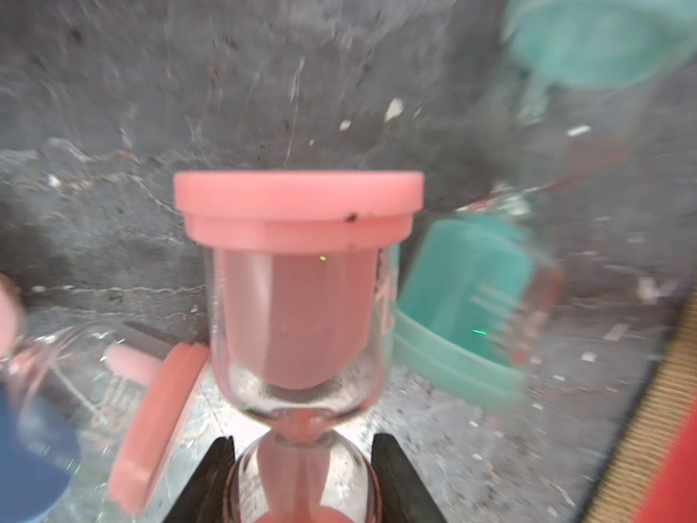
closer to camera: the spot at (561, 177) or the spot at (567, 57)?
the spot at (567, 57)

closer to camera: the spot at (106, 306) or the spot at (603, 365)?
the spot at (106, 306)

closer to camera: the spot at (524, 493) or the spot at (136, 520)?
the spot at (136, 520)

